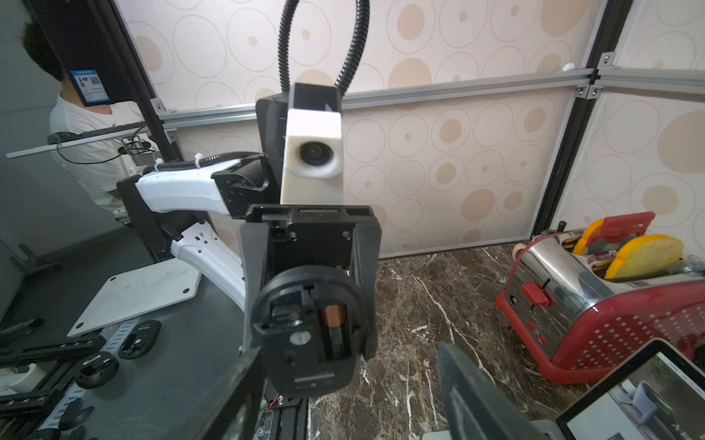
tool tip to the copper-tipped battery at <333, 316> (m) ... 0.032
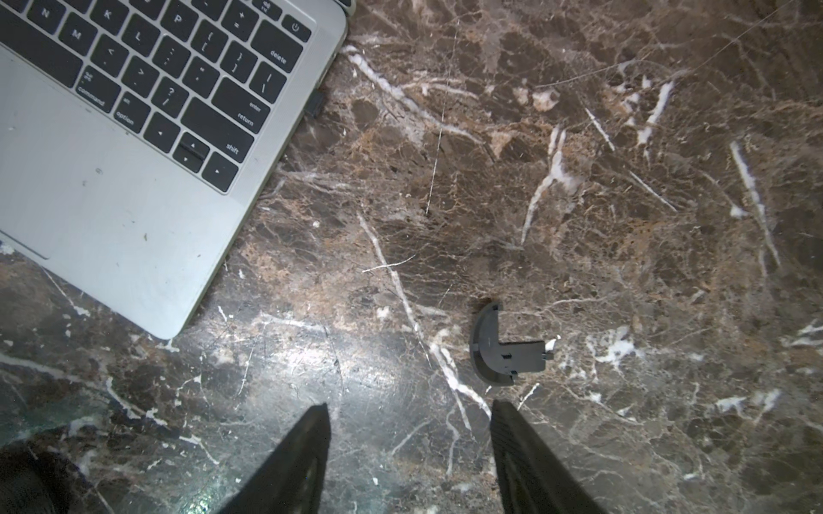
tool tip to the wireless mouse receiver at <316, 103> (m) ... 0.160
